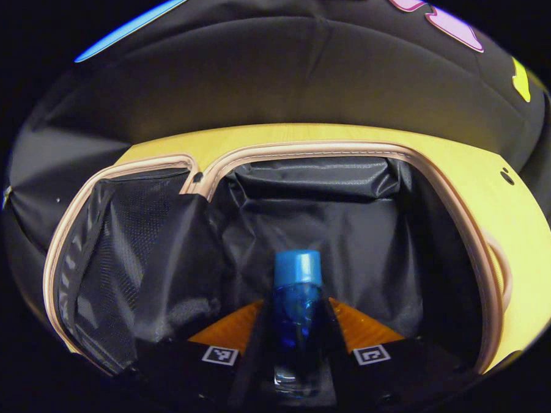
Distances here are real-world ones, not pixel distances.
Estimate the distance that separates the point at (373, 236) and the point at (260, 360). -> 179 mm.
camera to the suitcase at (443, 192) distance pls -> 136 mm.
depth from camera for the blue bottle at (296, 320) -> 113 mm.
